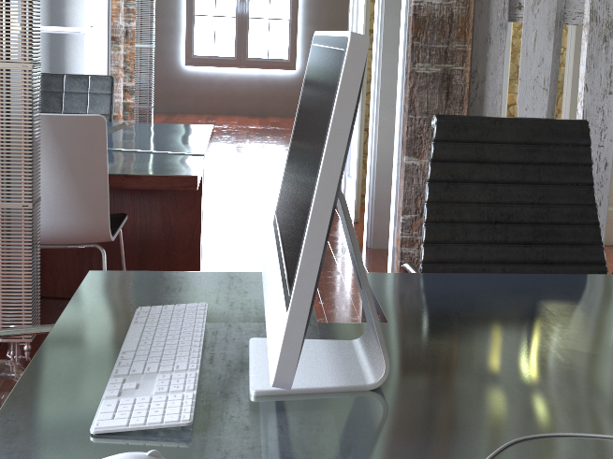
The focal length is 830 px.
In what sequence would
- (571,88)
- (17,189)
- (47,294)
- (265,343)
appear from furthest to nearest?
(571,88) > (47,294) > (17,189) > (265,343)

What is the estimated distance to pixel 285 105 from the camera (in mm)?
12048

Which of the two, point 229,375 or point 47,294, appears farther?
point 47,294

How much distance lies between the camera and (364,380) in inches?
46.0

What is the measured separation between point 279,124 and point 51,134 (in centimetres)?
831

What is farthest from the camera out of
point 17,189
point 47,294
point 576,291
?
point 47,294

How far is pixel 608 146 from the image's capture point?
247 centimetres

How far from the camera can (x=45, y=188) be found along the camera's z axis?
282 cm

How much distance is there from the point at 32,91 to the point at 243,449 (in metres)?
1.64

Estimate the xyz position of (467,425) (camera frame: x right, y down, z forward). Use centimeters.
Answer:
(20, 25, 106)

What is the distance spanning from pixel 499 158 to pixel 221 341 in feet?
3.46

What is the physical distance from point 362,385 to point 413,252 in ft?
4.35

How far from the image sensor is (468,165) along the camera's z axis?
209 cm

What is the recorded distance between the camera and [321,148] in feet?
3.10

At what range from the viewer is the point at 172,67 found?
465 inches

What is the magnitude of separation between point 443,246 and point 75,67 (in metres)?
4.28

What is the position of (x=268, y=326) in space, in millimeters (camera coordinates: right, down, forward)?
(-51, 130, 1147)

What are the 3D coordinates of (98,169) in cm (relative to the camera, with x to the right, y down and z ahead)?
(-69, -20, 281)

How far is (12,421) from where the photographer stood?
1.05 meters

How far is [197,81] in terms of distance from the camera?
11875 mm

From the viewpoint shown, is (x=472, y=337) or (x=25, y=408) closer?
(x=25, y=408)

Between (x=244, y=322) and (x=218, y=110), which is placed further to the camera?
(x=218, y=110)

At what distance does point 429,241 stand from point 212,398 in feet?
3.47
